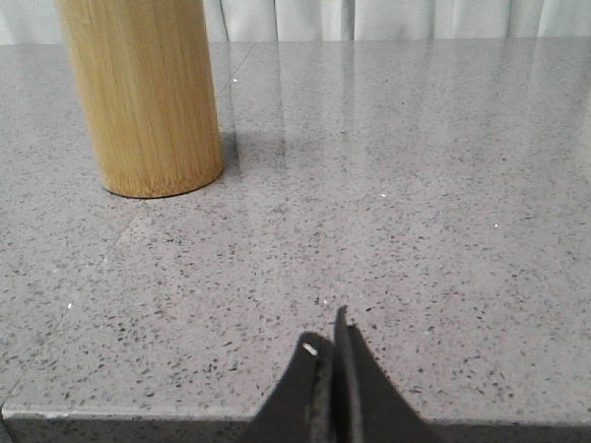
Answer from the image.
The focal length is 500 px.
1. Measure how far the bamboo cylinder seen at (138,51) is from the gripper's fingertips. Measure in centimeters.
Around 22.3 cm.
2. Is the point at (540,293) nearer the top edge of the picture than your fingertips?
Yes.
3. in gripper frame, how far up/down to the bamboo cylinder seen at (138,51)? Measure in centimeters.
Up: 6.7 cm.
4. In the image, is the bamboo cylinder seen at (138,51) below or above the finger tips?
Above.
